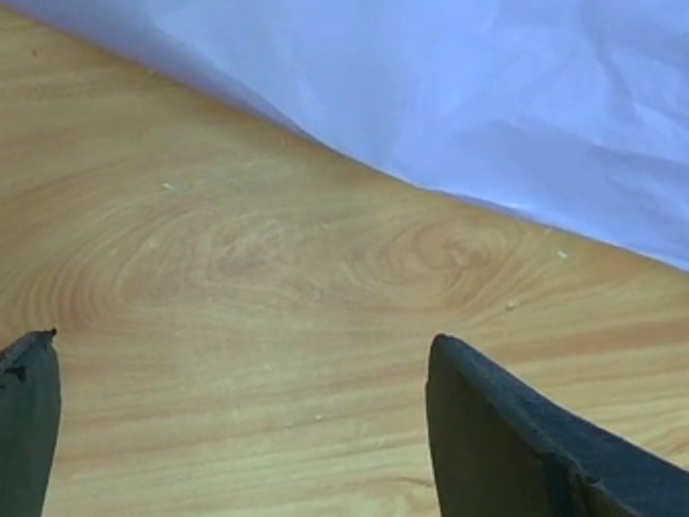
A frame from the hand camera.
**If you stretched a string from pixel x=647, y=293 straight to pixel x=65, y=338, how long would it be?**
21.4 centimetres

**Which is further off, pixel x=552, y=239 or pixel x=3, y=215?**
pixel x=552, y=239

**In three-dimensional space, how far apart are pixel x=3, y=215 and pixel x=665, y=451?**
25.9 centimetres

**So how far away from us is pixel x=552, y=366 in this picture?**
32.5 centimetres

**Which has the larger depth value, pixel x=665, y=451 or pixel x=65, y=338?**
pixel x=665, y=451

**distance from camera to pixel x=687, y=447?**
35.3 centimetres

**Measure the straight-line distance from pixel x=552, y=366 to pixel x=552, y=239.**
4.6 centimetres

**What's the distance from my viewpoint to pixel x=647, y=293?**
34.0 centimetres

